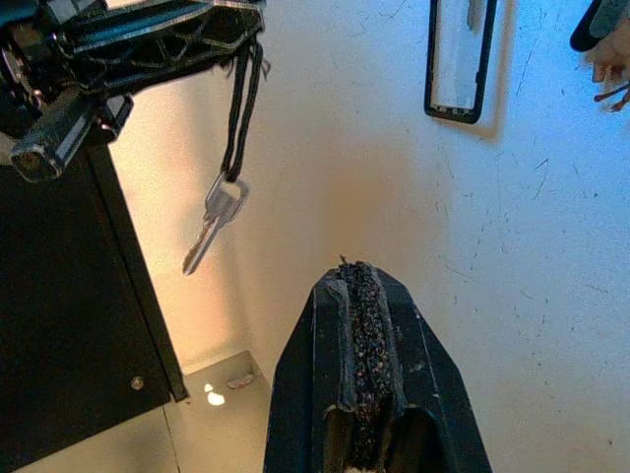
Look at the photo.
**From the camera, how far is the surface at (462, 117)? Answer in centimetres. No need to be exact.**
23

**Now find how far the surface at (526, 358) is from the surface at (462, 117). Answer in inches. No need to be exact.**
6

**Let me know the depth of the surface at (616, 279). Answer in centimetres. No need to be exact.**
17

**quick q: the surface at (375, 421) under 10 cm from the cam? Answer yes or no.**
Yes

